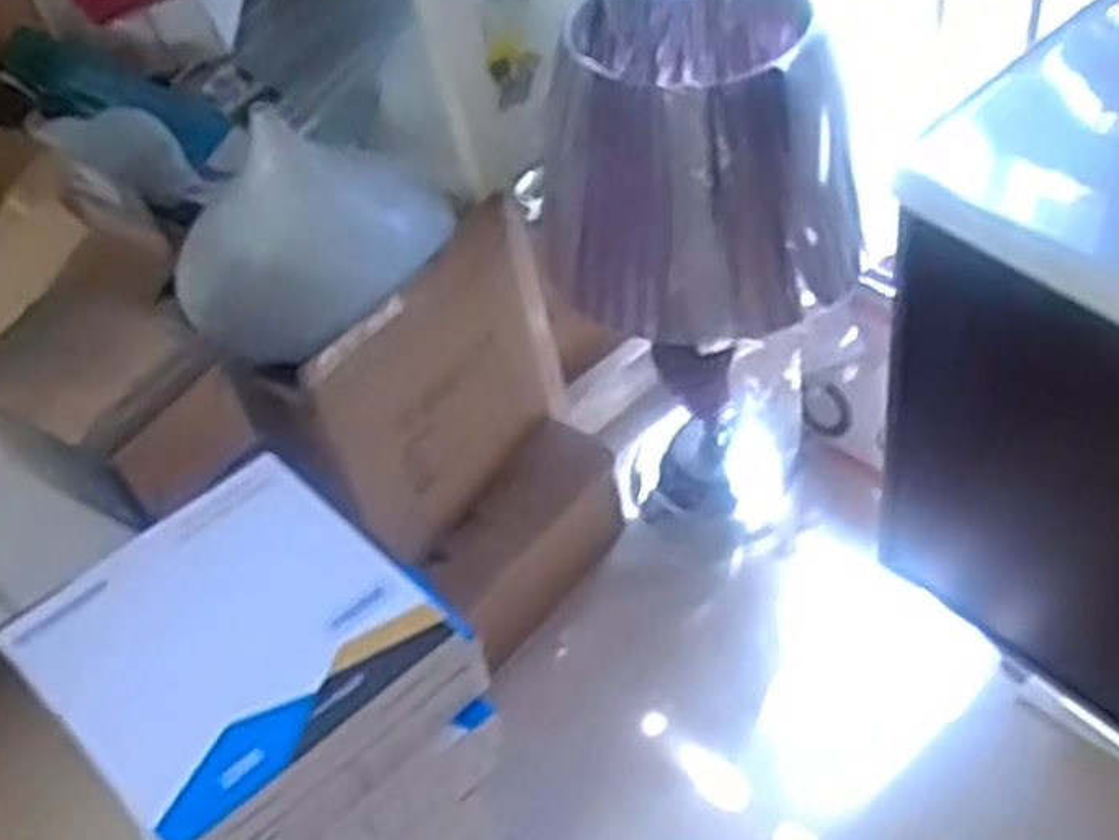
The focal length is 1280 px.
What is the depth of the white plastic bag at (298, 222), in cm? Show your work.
Endpoints: (368, 151), (249, 363)
True size ≈ 24.8 cm
Size in the image = √((368 − 249)² + (363 − 151)²) = 243 px
Distance = focal length × true size / size in the image = 1280 × 24.8 / 243 = 130.6 cm
